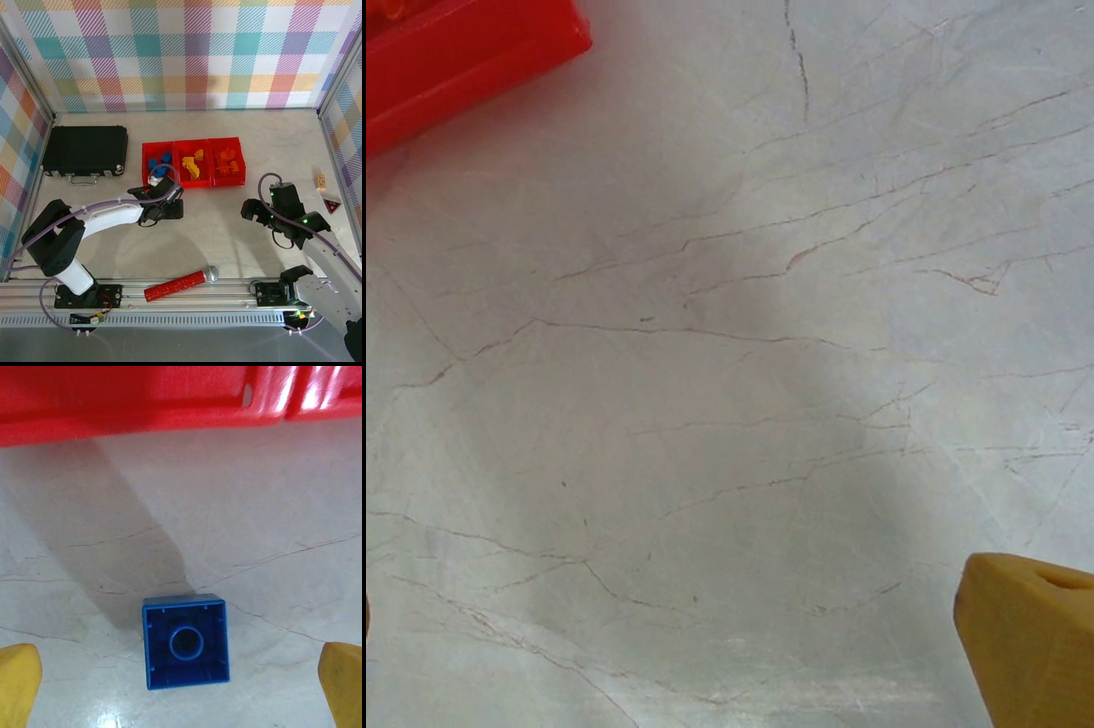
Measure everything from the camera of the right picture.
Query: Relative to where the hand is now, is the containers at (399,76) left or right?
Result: left
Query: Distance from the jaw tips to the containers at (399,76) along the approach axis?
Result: 14.1 cm
